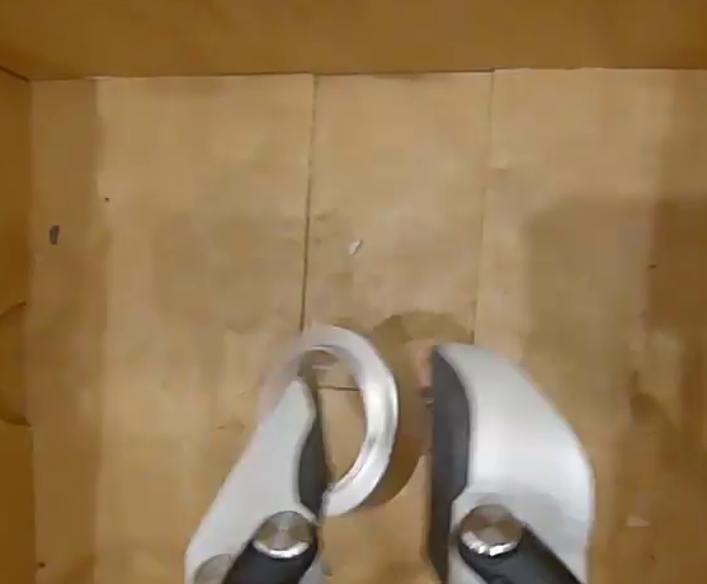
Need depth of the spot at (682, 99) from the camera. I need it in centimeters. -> 18.7 centimeters from the camera.
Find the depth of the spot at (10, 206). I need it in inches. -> Looks like 9.6 inches.
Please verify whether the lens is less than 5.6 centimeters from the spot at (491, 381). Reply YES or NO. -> NO
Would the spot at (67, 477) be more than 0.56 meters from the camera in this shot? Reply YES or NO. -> NO
